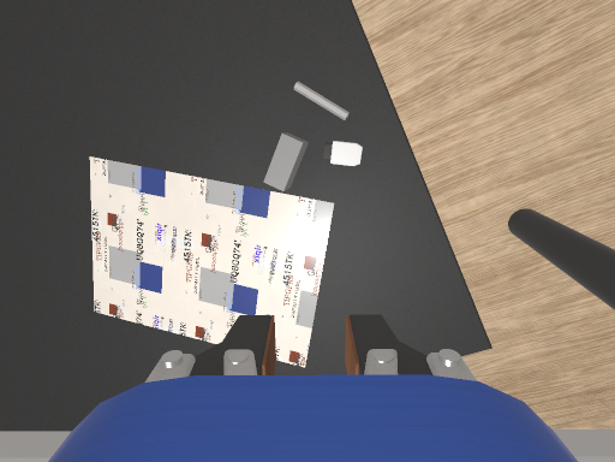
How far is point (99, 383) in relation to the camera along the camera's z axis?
51.1 centimetres

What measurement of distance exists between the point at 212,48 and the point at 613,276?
0.715 metres

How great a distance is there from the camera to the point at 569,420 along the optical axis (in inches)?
46.94

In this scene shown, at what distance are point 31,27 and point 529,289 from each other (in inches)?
51.31

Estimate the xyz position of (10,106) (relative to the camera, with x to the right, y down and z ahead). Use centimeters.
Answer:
(-35.7, -14.9, 42.1)

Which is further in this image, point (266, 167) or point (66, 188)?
point (66, 188)

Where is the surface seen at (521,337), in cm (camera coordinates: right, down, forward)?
(70.5, 35.0, 115.1)

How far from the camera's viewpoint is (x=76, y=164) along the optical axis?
1.388ft

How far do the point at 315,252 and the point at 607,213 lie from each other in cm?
105.8

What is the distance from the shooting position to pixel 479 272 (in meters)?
1.124

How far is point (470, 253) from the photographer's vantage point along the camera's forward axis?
3.656ft

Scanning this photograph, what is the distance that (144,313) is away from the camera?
0.461m

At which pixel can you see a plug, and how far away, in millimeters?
(342, 153), 346 millimeters

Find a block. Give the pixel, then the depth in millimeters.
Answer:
(285, 161), 343 millimeters

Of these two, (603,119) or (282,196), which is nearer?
(282,196)

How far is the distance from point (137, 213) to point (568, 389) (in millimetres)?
1416

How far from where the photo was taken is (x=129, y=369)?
49.2 cm

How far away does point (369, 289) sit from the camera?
0.390m

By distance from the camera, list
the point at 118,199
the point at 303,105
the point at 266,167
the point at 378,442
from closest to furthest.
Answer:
the point at 378,442 < the point at 303,105 < the point at 266,167 < the point at 118,199
